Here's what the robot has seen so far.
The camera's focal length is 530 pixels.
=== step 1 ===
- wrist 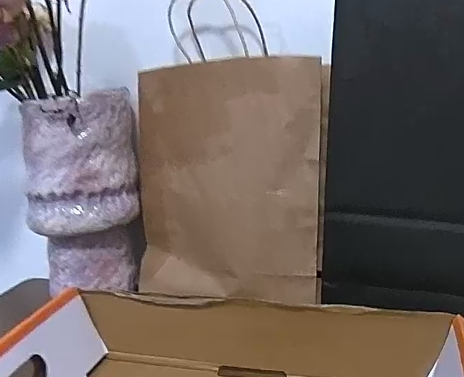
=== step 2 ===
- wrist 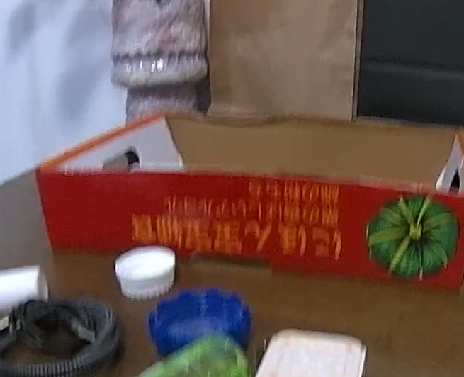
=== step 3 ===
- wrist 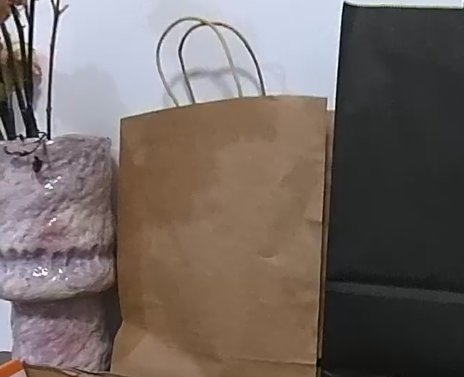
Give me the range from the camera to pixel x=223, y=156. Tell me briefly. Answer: Pixel x=223, y=156 sits about 43.6 cm away.
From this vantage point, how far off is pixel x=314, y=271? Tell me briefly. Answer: Roughly 39.8 cm.
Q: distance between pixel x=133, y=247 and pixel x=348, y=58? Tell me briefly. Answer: About 25.6 cm apart.
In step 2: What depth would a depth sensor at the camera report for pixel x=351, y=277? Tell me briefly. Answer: Close to 33.9 cm.
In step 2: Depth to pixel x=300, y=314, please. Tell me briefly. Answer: Looks like 30.1 cm.
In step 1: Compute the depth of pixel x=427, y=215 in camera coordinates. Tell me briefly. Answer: Close to 41.2 cm.
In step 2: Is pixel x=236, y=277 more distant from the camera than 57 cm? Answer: no
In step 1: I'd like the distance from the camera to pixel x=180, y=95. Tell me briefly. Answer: It's 54.3 cm away.
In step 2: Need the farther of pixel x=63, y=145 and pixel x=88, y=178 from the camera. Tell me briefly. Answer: Pixel x=63, y=145 is the farther one.
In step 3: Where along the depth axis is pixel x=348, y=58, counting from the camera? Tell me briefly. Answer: Estimated at 34.8 cm.
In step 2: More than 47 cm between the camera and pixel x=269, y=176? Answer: no
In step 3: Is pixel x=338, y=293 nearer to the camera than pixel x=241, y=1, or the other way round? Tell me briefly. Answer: Going with pixel x=338, y=293.
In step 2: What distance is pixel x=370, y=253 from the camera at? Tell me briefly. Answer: The camera is 32.7 cm from pixel x=370, y=253.
